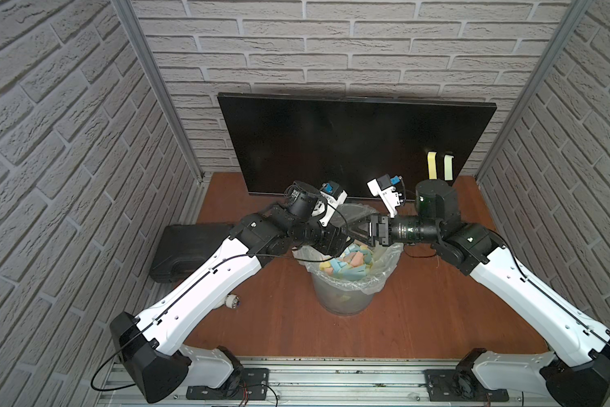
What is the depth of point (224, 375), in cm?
62.4
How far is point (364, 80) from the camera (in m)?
0.949
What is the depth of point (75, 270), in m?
0.650
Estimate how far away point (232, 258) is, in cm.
46.1
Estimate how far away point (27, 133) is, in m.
0.533
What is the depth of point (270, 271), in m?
0.961
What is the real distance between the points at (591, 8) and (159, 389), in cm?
124.0
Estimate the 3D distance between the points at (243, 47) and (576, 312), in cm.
97.1
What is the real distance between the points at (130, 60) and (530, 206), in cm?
129.5
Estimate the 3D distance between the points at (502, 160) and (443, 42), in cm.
51.5
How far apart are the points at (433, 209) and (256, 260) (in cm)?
31.9
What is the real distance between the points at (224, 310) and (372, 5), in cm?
95.1
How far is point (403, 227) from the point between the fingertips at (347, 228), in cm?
12.8
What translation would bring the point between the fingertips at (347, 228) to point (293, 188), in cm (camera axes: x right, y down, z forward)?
-10.7, -8.2, -12.5
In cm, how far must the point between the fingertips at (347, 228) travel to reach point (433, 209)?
19.6
